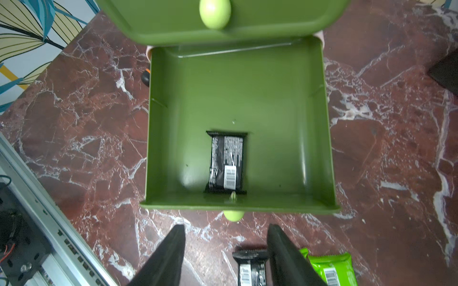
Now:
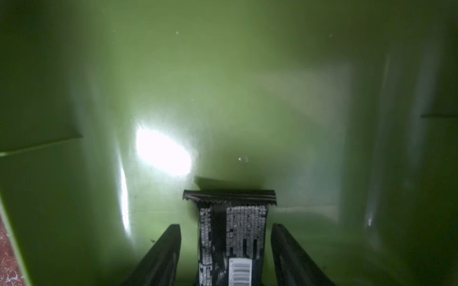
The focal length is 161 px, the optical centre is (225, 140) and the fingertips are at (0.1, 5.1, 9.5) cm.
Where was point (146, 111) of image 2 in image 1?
[192, 103]
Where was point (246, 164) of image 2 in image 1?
[234, 124]
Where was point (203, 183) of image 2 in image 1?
[214, 131]
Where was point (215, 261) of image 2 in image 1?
[218, 165]
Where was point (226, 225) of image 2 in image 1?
[224, 146]
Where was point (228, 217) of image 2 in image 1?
[225, 141]
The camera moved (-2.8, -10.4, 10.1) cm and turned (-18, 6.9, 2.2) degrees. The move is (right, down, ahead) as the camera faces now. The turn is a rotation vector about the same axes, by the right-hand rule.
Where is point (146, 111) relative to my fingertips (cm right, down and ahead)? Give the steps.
In image 1: (192, 103)
Lens distortion: small
Corrected for the turn = (192, 103) rotated by (18, -6.9, -2.2) degrees = (162, 43)
Shift in y = 43 − 111 = -68 px
Pixels from centre = 43 − 140 = -97 px
Depth = (focal length × move down − pixels from centre × move ahead) ÷ shift = (161 × (-10.4) − (-97) × 10.1) ÷ (-68) = (-1674.4 − (-979.7)) ÷ (-68) = -694.7 ÷ (-68) = 10.2 cm
Right of the camera = (x − centre x) × depth ÷ focal length = (146 − 225) × 10.2 ÷ 161 = -5.0 cm
Down from the camera = (y − centre y) × depth ÷ focal length = (111 − 140) × 10.2 ÷ 161 = -1.8 cm
From the fingertips = (right, down, depth) − fingertips = (-5.0, -1.8, 10.2) − (0.1, 5.1, 9.5) = (-5.1, -6.9, 0.7) cm
Between the fingers? no
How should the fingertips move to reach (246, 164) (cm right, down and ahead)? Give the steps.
In image 1: (234, 124)
Lens distortion: small
Corrected for the turn = (234, 124) rotated by (18, -6.9, -2.2) degrees = (213, 69)
Shift in y = 69 − 164 = -95 px
Pixels from centre = 69 − 140 = -71 px
Depth = (focal length × move down − pixels from centre × move ahead) ÷ shift = (161 × (-10.4) − (-71) × 10.1) ÷ (-95) = (-1674.4 − (-717.1)) ÷ (-95) = -957.3 ÷ (-95) = 10.1 cm
Right of the camera = (x − centre x) × depth ÷ focal length = (246 − 225) × 10.1 ÷ 161 = 1.3 cm
Down from the camera = (y − centre y) × depth ÷ focal length = (164 − 140) × 10.1 ÷ 161 = 1.5 cm
From the fingertips = (right, down, depth) − fingertips = (1.3, 1.5, 10.1) − (0.1, 5.1, 9.5) = (1.2, -3.6, 0.6) cm
Between the fingers? no
